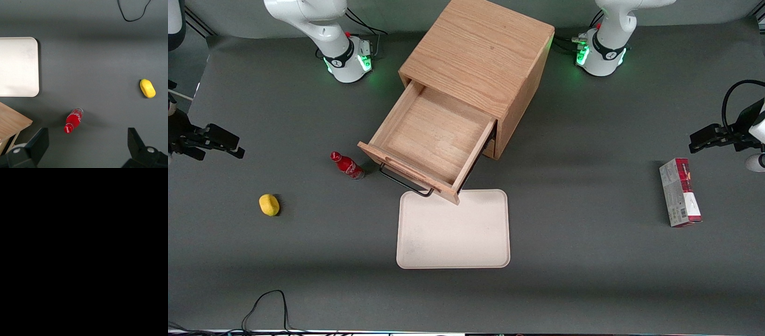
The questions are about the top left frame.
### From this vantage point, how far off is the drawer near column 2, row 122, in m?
0.396 meters

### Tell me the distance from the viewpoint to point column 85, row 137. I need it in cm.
63.4 centimeters

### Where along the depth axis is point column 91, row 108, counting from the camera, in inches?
24.4 inches

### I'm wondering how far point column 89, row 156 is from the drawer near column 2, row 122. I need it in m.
0.425 meters

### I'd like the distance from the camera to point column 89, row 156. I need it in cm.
63.9 centimeters

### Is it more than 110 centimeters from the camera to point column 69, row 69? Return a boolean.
False

